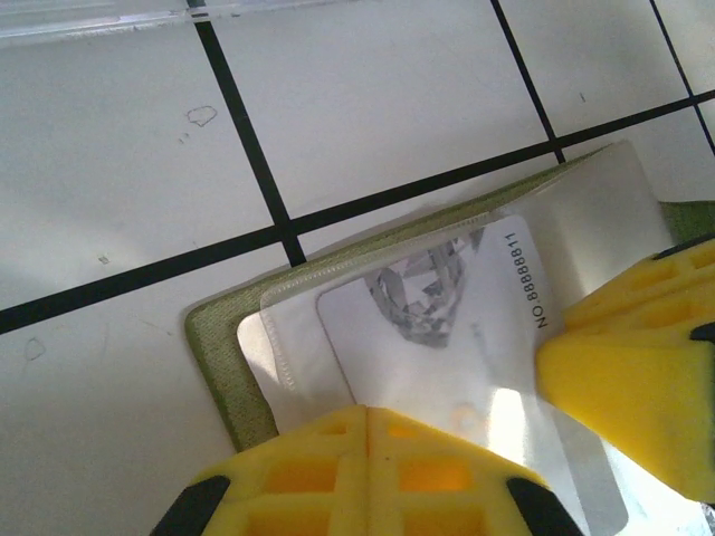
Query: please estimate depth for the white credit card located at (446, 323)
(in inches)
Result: Around 3.9 inches
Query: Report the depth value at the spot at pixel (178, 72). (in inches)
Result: Around 3.8 inches
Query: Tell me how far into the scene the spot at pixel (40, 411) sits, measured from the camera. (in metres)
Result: Around 0.075 metres
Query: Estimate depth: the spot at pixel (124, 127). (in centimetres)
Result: Around 8.9 centimetres
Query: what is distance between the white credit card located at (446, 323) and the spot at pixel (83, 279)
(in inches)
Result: Around 2.9 inches
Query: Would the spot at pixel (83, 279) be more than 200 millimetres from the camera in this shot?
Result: Nope
